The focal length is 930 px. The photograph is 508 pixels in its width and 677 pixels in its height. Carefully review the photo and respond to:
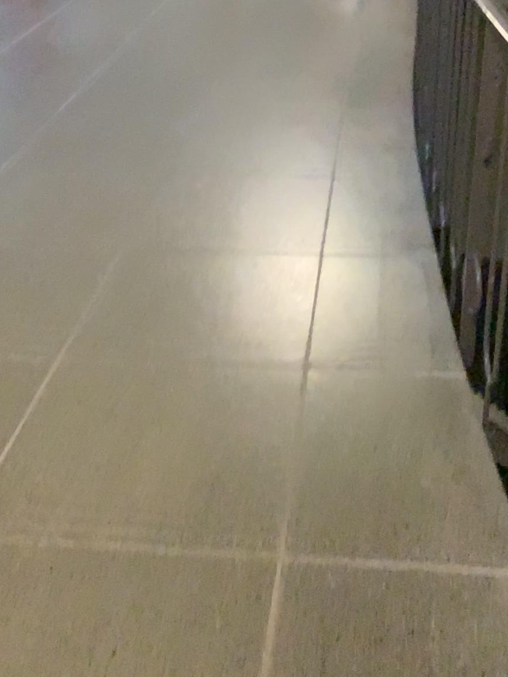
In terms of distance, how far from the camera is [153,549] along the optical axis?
1.97 meters

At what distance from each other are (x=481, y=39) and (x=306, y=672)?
157cm

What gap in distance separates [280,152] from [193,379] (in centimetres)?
165

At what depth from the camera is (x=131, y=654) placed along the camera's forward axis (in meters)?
1.76

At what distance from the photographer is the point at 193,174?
3.69 metres

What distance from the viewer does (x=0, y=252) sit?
3169mm

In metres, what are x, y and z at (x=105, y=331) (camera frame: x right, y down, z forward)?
(-0.43, -0.02, 2.70)

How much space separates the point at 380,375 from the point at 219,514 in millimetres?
653

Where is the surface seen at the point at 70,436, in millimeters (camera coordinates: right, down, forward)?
(-446, 236, 2305)

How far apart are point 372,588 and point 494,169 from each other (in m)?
0.97

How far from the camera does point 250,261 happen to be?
9.96ft

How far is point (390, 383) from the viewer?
2442 mm

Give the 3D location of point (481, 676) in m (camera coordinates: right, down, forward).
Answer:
(0.40, 0.59, 1.69)

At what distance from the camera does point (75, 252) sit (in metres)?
3.14

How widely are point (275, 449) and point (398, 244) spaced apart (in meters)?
1.13

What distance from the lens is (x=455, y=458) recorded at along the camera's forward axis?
2185mm

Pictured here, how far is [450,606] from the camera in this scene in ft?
5.97

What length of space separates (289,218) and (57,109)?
1.73 metres
